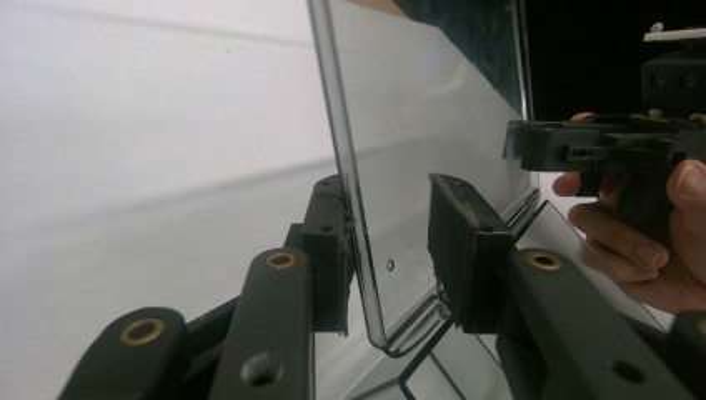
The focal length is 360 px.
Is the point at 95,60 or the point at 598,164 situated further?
the point at 598,164

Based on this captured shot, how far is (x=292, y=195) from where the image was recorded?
6.42 inches

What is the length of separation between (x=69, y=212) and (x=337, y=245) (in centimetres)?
8.8

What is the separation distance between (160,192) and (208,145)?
34mm

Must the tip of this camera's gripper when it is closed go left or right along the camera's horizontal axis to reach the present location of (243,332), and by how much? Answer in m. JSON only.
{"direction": "left", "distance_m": 0.027}

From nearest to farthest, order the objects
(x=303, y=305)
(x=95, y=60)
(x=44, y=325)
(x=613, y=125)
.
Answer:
(x=303, y=305)
(x=44, y=325)
(x=95, y=60)
(x=613, y=125)

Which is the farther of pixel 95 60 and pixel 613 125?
pixel 613 125

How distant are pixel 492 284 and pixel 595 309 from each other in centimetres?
2.0

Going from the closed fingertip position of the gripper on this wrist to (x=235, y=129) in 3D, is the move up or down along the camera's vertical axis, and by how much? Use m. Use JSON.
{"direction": "up", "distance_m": 0.040}

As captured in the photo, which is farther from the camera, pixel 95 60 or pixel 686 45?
pixel 686 45

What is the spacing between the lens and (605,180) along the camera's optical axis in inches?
9.79

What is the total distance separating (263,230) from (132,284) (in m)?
0.050

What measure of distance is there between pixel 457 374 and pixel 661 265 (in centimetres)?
17.4

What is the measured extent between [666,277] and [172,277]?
295 mm

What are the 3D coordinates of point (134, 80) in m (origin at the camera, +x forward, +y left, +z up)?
(0.152, 0.092, 0.050)

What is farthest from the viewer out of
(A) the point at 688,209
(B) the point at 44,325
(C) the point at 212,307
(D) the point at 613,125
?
(D) the point at 613,125

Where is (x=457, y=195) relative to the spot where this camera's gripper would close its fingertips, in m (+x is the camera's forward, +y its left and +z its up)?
(-0.020, -0.017, 0.008)

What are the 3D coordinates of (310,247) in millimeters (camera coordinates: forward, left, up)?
(76, 9, -10)

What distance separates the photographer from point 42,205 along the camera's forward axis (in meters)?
0.104

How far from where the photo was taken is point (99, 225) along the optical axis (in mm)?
110

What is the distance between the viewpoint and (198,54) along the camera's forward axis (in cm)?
18.7

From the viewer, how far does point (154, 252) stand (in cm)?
11.4

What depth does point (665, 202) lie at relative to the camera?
21.7 centimetres

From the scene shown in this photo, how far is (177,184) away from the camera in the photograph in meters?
0.134

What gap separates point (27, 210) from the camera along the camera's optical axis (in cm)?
10.1

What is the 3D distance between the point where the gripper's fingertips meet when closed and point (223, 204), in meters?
0.067

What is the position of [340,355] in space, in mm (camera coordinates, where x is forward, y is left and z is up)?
(128, 4, -56)
